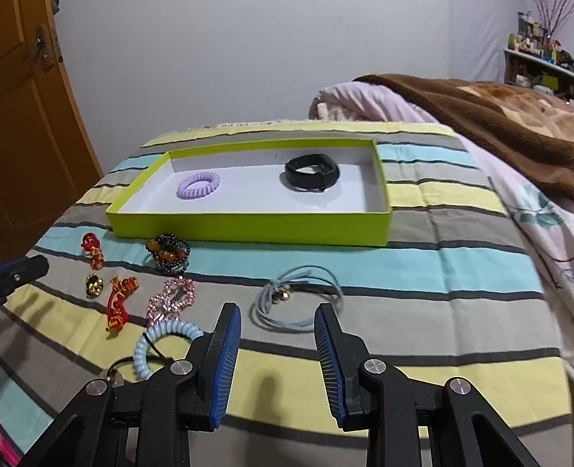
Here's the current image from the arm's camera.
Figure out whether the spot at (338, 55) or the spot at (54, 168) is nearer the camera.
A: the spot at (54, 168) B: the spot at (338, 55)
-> A
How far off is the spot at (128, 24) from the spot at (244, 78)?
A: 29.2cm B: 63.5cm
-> B
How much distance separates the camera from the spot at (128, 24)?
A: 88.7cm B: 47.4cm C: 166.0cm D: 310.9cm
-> A
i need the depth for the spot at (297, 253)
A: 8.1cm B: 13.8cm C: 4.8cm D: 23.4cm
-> D
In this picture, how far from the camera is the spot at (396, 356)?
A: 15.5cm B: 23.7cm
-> A
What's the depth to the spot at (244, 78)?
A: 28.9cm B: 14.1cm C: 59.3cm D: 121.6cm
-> D
